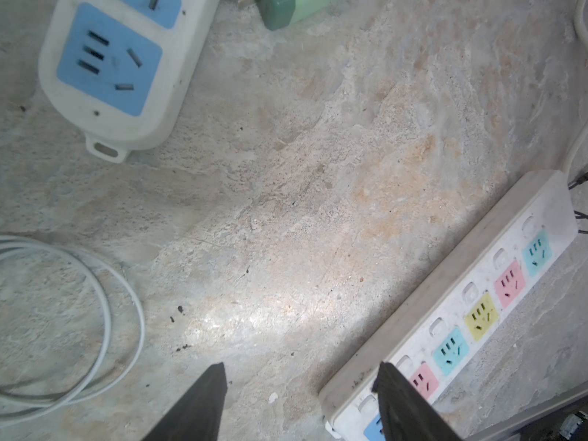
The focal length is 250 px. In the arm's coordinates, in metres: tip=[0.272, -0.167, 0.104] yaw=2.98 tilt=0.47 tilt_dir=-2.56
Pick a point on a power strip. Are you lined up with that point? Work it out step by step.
Power strip: pixel (440, 326)
Going straight down, the gripper lands at: (259, 285)
Error right in the picture ≈ 0.148 m
Error up in the picture ≈ -0.045 m
Picture right, in the arm's axes = (cos(yaw), sin(yaw)) = (cos(2.98), sin(2.98)) = (-0.987, 0.161)
Picture up, in the arm's axes = (-sin(yaw), cos(yaw)) = (-0.161, -0.987)
Move = error right × picture right + error up × picture up = 0.148 × (-0.987, 0.161) + (-0.045) × (-0.161, -0.987) = (-0.139, 0.068) m
Target = tip + move = (0.272, -0.167) + (-0.139, 0.068) = (0.133, -0.099) m
Length of the move = √((-0.139)² + 0.068²) = 0.155 m
Lined up (within 0.02 m)? 0.155 ≥ 0.02, so no
